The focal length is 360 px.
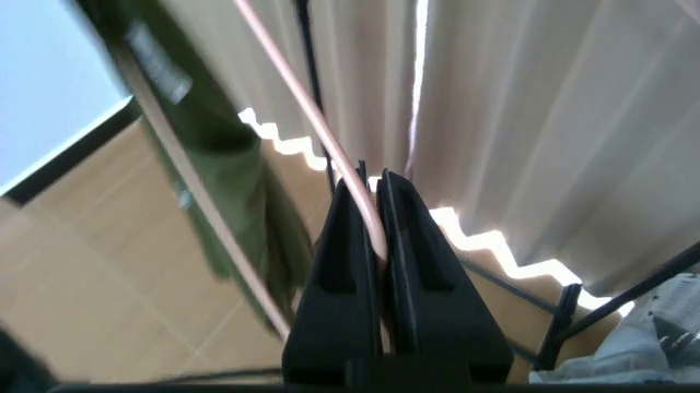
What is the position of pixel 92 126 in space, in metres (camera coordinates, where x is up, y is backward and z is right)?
(0.331, -1.606, -1.170)

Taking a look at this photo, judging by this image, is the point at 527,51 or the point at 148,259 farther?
the point at 148,259

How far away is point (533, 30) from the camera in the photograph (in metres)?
0.580

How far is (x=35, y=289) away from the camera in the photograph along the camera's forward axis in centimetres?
127.3

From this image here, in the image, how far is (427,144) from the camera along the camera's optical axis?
3.031ft

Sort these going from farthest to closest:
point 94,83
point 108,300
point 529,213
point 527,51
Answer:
point 94,83 → point 108,300 → point 529,213 → point 527,51

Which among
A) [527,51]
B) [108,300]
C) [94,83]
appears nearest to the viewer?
[527,51]

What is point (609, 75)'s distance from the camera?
57.8 centimetres

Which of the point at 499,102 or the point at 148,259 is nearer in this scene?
the point at 499,102

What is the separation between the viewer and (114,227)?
137.5cm

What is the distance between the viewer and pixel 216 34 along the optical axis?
1.041 meters

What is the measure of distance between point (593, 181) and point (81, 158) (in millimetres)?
1954

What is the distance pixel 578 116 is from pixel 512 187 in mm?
257

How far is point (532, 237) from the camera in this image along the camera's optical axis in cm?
102.3

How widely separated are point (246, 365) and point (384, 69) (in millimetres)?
907

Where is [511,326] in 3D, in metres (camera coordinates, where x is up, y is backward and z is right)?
(-0.367, -1.004, 0.466)

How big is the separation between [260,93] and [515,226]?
891mm

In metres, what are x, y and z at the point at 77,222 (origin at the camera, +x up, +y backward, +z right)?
(-0.097, -1.417, -1.094)

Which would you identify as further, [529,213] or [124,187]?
[124,187]

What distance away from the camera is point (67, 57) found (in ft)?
4.640

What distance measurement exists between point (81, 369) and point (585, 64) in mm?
1533

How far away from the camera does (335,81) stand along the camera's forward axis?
92.2 cm

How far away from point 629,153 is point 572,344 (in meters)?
0.561
